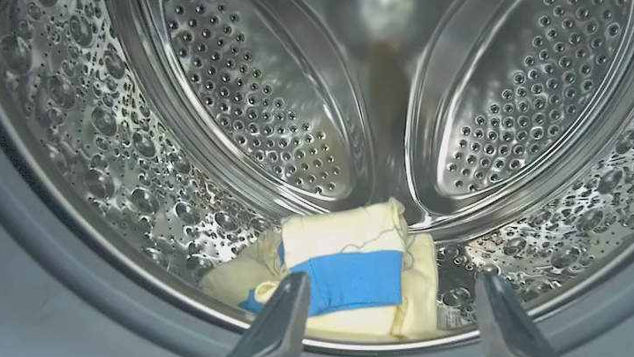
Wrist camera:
How far back from the lens is the surface at (67,347), in cm? Just the number.
17.9
Estimate the distance between the camera and the surface at (11,198). Answer in cm. Just the number.
19.3
Out of the surface at (161,309) and the surface at (7,347), which is closer in?
surface at (7,347)
How far away from the viewer does the surface at (12,272) sit, in cm? Just the number.
18.3
How far into the scene is the surface at (163,322), counting from the camera, in cm? Just the number.
20.8
